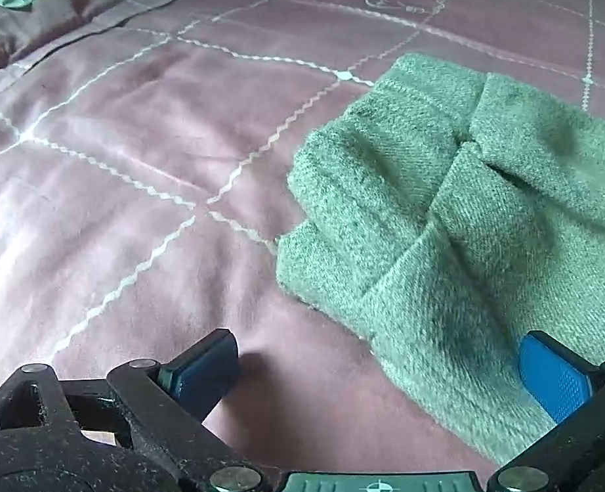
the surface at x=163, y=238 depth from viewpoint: 19.2 centimeters
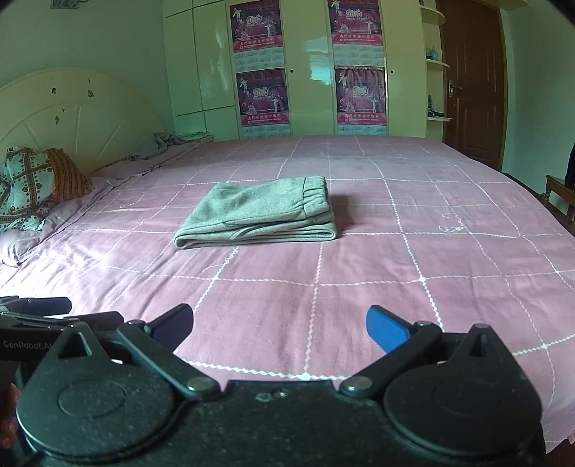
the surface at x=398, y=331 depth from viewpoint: 9.8 centimeters
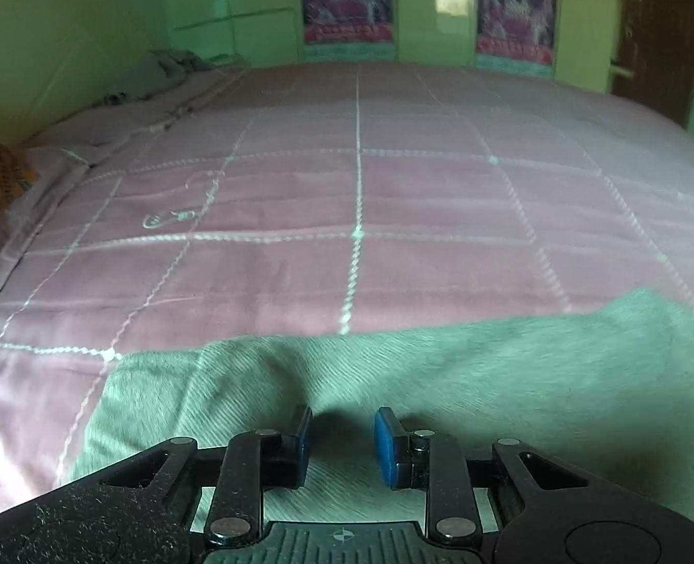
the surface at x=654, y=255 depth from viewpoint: 28.2 centimeters
